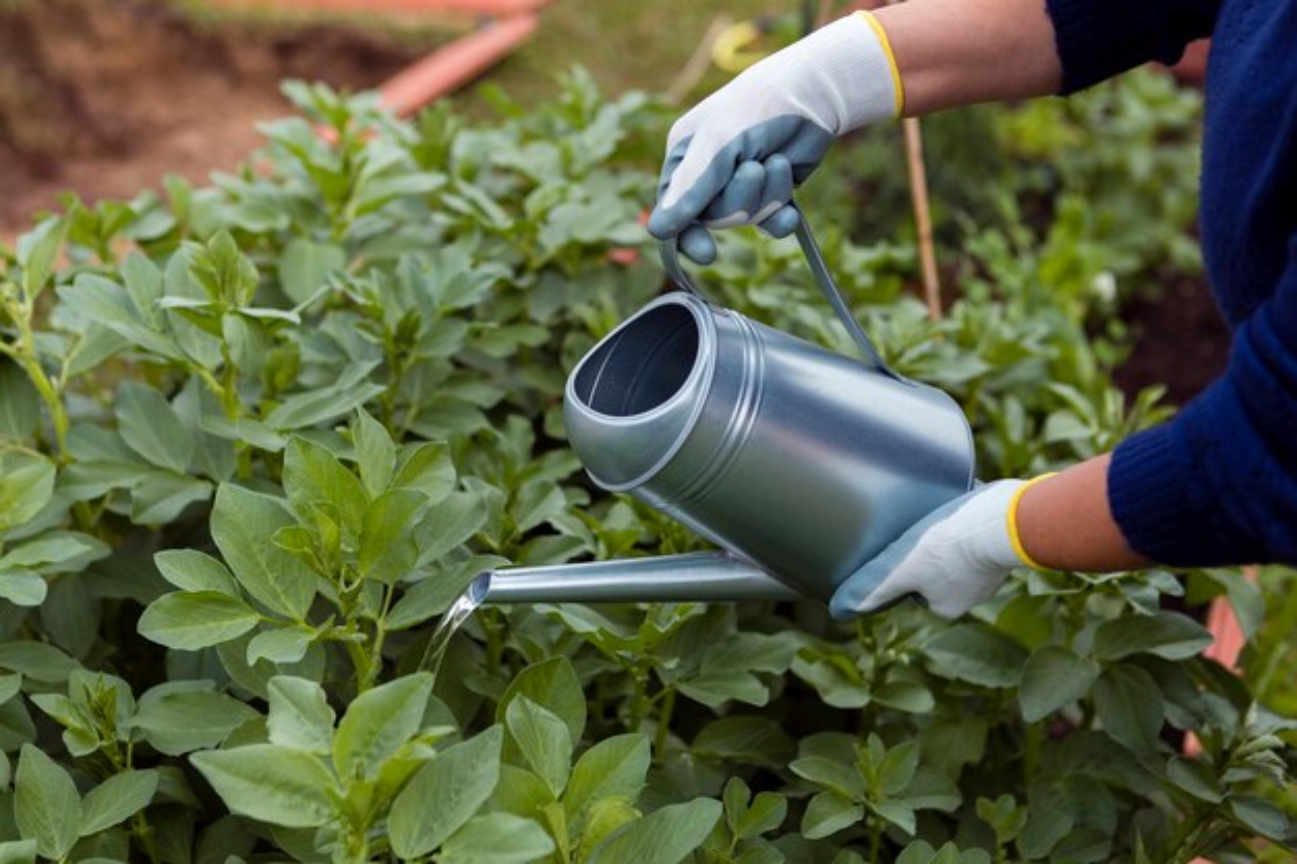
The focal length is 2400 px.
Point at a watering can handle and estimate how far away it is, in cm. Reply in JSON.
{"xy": [819, 280], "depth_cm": 156.2}
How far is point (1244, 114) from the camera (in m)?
1.387
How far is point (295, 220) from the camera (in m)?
1.986
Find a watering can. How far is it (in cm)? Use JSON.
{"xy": [748, 454], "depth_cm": 146.4}
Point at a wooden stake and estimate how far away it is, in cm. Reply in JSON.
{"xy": [923, 214], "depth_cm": 237.2}
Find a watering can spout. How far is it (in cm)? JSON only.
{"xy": [635, 581], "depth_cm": 147.9}
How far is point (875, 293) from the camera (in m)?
2.149
